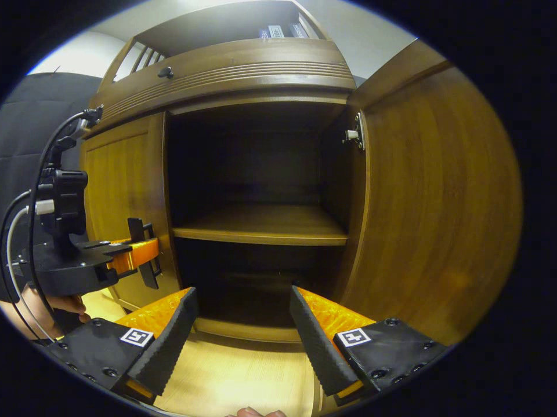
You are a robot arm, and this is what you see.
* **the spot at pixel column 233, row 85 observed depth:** 9.7 inches
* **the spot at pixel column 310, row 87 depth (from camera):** 9.6 inches
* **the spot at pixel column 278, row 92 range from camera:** 9.8 inches
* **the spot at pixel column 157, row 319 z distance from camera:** 2.9 inches
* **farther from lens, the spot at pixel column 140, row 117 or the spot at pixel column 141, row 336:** The spot at pixel column 140, row 117
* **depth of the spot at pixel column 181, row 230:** 11.6 inches
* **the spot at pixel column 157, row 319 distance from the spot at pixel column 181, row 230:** 9.7 inches
